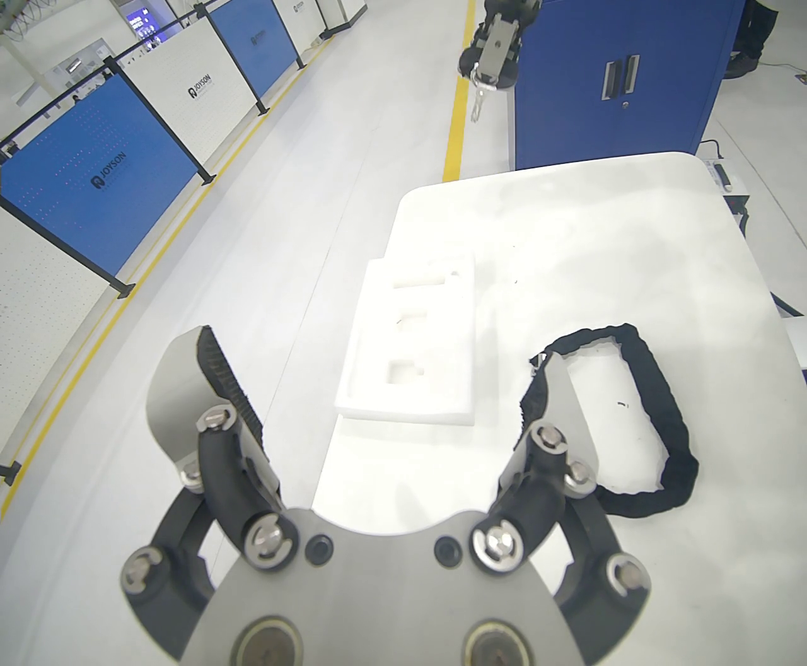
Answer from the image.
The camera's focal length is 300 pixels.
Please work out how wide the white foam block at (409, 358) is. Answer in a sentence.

I'd say 7.9 inches.

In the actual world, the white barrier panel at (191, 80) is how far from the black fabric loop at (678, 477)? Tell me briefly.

~170.4 inches

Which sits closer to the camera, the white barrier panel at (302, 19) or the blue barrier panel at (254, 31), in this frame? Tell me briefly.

The blue barrier panel, it seems.

